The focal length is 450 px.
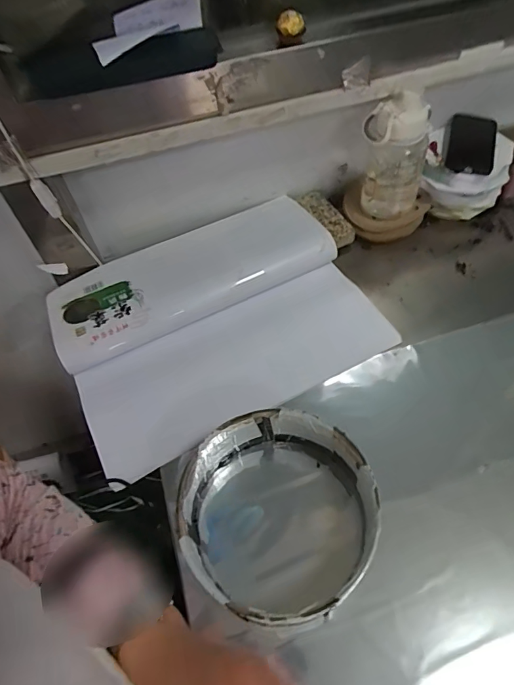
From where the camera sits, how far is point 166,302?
0.67 m

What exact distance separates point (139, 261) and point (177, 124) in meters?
0.22

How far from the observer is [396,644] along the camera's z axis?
45.0 cm

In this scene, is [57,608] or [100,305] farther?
[100,305]

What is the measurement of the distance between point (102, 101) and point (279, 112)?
236 mm

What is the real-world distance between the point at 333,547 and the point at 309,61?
635 millimetres

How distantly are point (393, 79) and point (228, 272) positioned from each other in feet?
1.20

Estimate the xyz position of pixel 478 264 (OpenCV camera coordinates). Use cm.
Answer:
(37.5, -13.2, 75.2)

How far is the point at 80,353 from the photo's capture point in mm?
633

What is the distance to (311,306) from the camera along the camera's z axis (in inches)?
27.26

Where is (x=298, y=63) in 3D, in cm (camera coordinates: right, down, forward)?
(5.5, -37.0, 58.9)

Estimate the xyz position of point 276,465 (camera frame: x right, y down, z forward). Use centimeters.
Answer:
(2.8, 17.5, 63.4)

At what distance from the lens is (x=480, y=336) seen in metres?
0.64

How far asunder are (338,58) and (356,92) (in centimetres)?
5.5

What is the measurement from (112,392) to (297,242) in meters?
0.37

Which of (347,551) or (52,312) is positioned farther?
(52,312)

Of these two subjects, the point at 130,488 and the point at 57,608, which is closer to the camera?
the point at 57,608

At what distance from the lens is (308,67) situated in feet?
1.95

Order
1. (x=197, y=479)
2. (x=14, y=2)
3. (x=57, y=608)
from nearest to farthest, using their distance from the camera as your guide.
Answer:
(x=57, y=608) < (x=197, y=479) < (x=14, y=2)

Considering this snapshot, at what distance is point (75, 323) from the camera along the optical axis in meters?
0.65

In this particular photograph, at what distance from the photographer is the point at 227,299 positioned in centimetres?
69.8

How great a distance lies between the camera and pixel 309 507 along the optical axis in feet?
1.97

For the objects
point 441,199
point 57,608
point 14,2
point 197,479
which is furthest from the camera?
point 441,199
